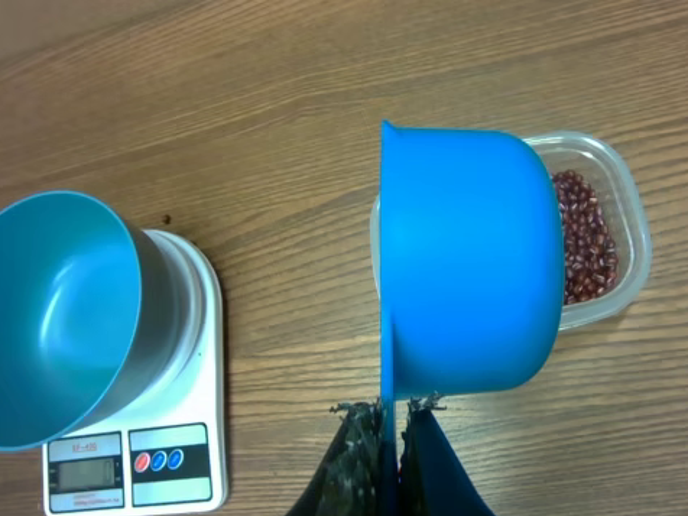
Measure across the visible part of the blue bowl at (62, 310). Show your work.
Real span ≈ 16.3 cm
Edge pixels: (62, 192), (62, 434)
Span in pixels = 434 - 192 = 242 px
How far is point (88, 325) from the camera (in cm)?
36.2
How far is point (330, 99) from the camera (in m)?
0.414
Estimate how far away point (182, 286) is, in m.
0.345
